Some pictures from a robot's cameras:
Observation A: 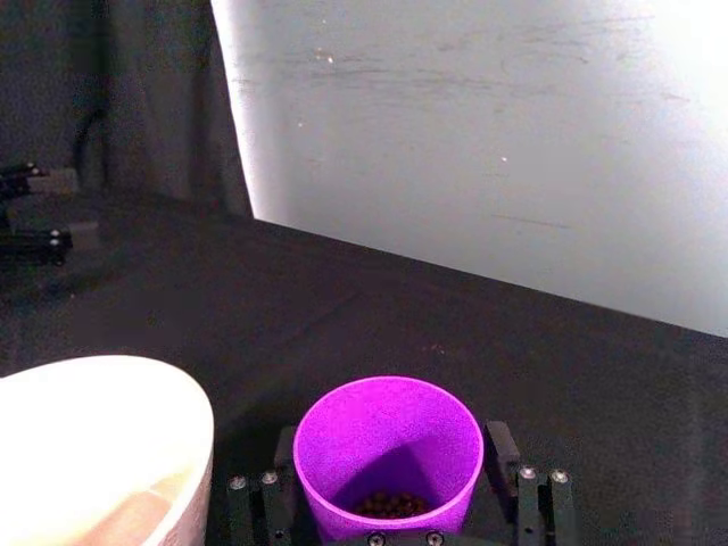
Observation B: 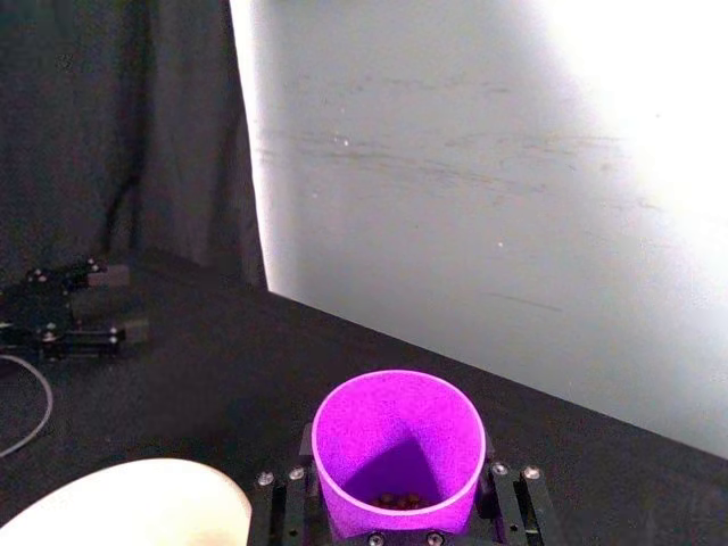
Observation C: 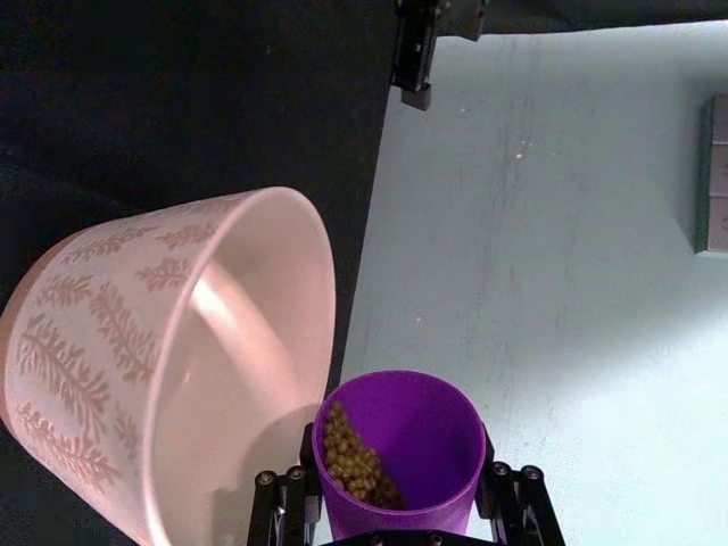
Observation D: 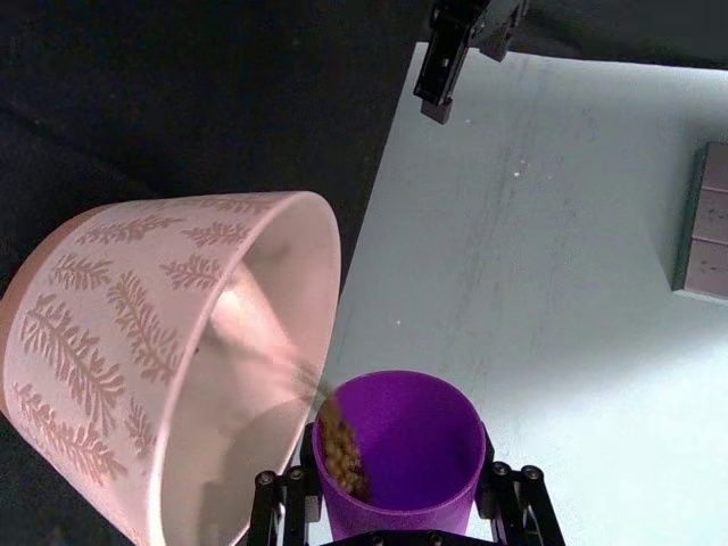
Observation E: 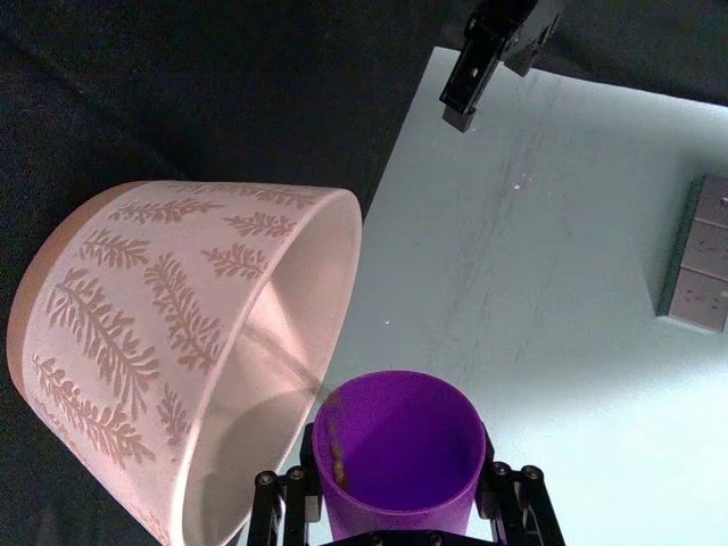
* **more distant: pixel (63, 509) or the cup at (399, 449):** Pixel (63, 509).
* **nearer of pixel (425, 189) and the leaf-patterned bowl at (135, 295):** The leaf-patterned bowl at (135, 295).
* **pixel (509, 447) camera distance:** 29 in.
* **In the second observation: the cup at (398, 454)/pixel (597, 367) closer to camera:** The cup at (398, 454).
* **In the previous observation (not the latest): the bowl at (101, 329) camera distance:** 5 in.
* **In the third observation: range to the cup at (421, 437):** 6 in.
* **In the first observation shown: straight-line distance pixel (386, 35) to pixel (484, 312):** 20 in.
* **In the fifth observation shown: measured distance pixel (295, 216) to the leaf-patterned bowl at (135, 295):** 2 in.
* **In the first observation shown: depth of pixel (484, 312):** 14 in.
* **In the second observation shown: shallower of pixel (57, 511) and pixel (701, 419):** Pixel (57, 511).
